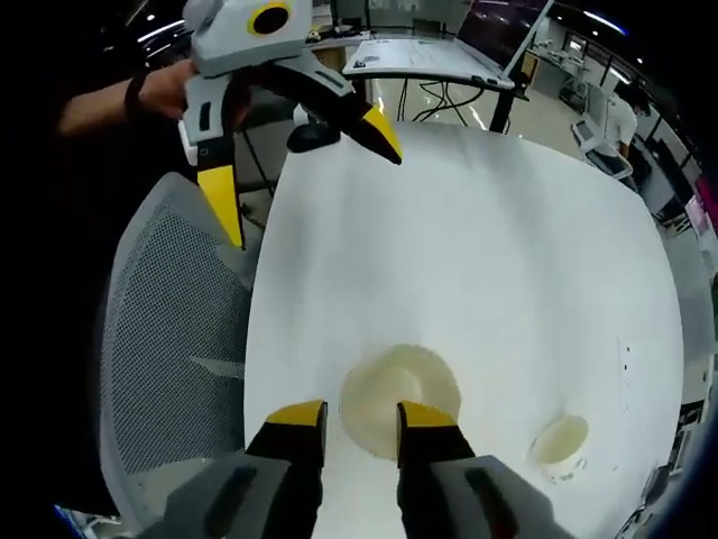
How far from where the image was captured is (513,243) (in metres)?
0.273

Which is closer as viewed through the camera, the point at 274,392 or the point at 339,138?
the point at 274,392

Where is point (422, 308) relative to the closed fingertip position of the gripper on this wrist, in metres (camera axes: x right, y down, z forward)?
(0.057, -0.034, 0.124)

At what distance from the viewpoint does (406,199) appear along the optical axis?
30.6 centimetres

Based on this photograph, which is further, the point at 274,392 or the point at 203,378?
the point at 203,378

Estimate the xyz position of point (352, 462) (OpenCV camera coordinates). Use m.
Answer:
(-0.008, 0.181, 0.199)

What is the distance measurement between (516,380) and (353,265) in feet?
0.779

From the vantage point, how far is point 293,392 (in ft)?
0.750

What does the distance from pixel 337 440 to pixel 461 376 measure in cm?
14.7

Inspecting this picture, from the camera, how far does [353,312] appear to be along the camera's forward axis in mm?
256

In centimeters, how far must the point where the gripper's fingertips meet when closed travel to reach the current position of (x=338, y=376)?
11.6

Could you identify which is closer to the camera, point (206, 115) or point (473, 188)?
point (206, 115)

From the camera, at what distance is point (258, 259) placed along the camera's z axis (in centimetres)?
30.3

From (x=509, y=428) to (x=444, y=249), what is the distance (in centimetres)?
23.2

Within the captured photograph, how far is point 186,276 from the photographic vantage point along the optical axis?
22.9cm

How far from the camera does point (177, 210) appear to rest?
0.675ft

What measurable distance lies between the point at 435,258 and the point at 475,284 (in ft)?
0.187

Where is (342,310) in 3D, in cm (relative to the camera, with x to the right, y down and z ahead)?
(-1.9, 2.4, 25.7)

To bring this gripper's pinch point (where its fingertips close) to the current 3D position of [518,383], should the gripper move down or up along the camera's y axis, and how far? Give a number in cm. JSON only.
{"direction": "down", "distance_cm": 5.5}

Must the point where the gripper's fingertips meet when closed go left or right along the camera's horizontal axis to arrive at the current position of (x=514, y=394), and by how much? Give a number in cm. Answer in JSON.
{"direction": "right", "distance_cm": 16.5}

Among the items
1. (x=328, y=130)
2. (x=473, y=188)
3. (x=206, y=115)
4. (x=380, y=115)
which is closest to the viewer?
(x=206, y=115)

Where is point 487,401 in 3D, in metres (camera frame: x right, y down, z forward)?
(0.139, 0.124, 0.210)

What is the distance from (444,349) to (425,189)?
0.729 ft

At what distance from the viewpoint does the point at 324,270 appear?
0.276 metres

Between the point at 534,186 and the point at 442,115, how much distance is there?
1782mm

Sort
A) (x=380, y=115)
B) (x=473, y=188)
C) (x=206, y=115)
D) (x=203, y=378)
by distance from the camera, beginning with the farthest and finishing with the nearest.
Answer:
1. (x=473, y=188)
2. (x=203, y=378)
3. (x=380, y=115)
4. (x=206, y=115)

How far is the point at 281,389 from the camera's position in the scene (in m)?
0.230
